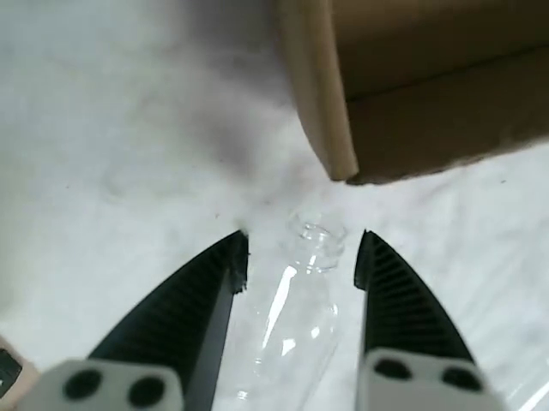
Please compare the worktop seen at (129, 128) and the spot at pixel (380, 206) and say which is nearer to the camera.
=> The worktop seen at (129, 128).
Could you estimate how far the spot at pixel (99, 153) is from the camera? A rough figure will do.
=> 148 mm.
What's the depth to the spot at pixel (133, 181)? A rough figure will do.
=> 154 mm.
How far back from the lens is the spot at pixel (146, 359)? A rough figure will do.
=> 83 mm.
